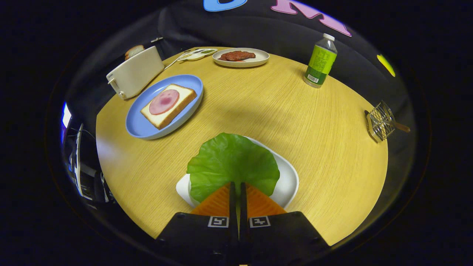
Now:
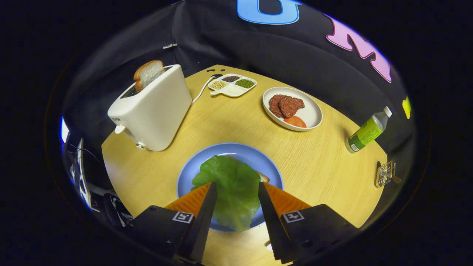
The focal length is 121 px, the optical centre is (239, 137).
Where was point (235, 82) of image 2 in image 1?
[200, 52]
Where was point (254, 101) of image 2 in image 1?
[211, 58]
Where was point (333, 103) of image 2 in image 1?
[296, 58]
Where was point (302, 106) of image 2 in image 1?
[252, 56]
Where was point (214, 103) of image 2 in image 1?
[179, 66]
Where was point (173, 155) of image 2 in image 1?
hidden
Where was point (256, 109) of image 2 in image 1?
[209, 63]
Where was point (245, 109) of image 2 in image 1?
[200, 64]
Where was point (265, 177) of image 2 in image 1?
[191, 90]
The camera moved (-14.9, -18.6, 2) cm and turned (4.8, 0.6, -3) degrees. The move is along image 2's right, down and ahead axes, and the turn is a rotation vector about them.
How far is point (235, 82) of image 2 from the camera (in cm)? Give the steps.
In image 1: (200, 52)
Lens distortion: too large to triangulate
Depth by eye ≈ 41.6 cm
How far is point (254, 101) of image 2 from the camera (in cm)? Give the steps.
In image 1: (211, 58)
Lens distortion: too large to triangulate
Depth by eye ≈ 37.6 cm
